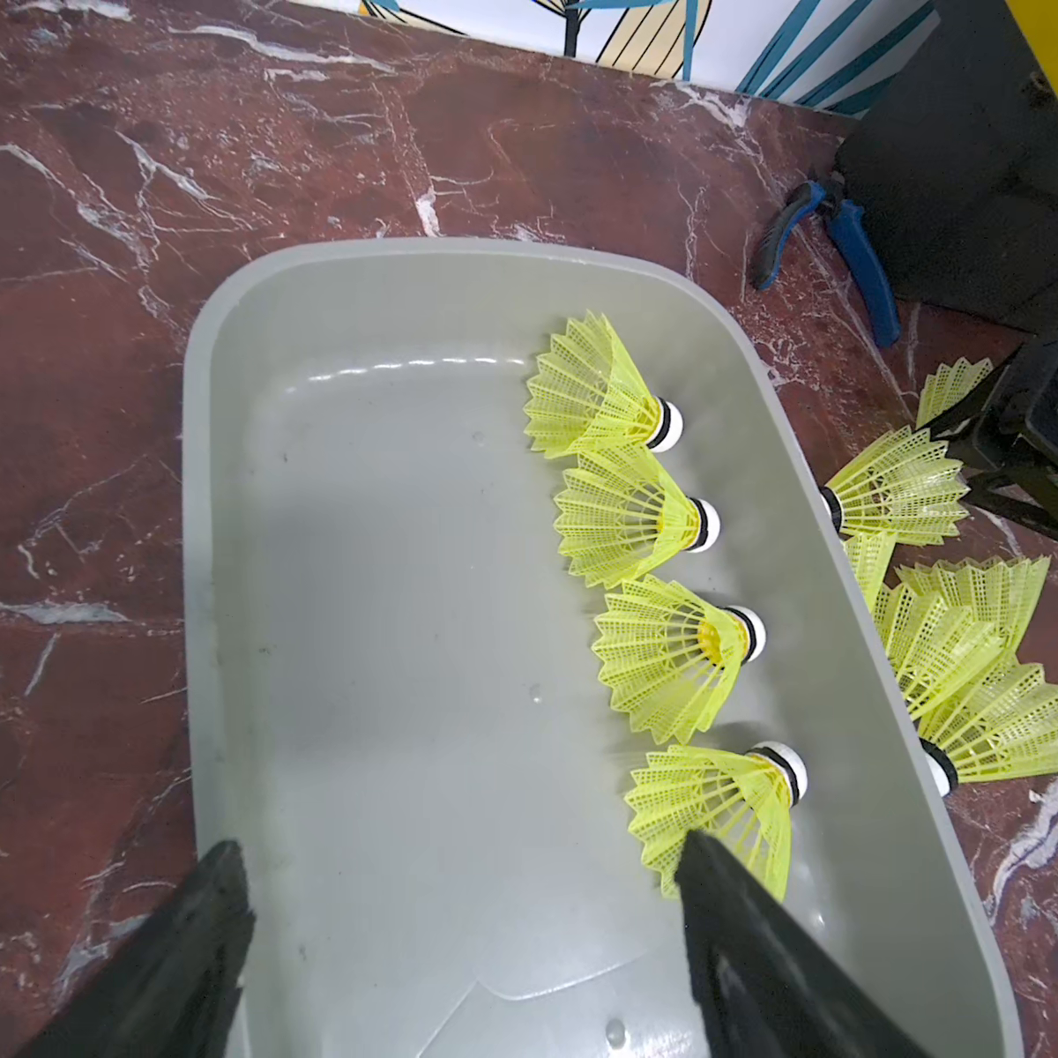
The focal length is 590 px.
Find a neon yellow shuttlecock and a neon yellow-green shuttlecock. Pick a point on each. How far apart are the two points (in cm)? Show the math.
Neon yellow shuttlecock: pixel (592, 409), depth ≈ 27.7 cm
Neon yellow-green shuttlecock: pixel (897, 490), depth ≈ 31.2 cm
Offset across the image ≈ 17.2 cm
Depth offset = 31.2 - 27.7 = 3.5 cm
Total distance = sqrt(offset across the image^2 + depth offset^2) = sqrt(17.2^2 + 3.5^2) = 17.6 cm
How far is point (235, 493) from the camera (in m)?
0.242
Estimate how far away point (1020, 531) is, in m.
0.395
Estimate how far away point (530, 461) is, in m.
0.301
